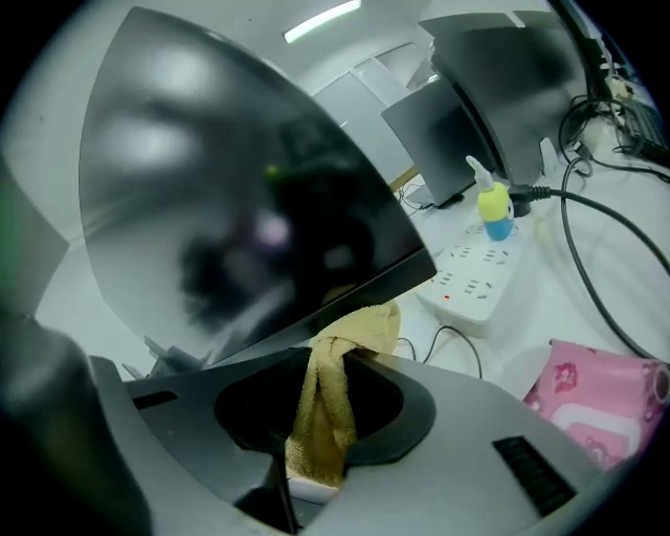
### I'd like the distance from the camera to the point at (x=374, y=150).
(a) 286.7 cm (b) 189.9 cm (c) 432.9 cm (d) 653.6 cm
b

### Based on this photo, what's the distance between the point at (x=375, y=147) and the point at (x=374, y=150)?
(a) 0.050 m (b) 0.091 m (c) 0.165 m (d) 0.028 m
a

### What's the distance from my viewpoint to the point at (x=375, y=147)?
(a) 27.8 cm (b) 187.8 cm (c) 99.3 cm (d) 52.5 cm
b

